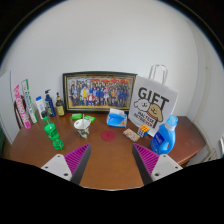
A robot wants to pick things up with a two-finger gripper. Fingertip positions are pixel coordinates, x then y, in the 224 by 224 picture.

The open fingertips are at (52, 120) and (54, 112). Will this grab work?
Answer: No

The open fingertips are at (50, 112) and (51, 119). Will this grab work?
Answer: No

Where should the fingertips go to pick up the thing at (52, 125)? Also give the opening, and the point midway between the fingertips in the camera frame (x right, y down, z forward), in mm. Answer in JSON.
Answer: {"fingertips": [[41, 121], [50, 115]], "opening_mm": 54, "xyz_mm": [-295, 28, 306]}

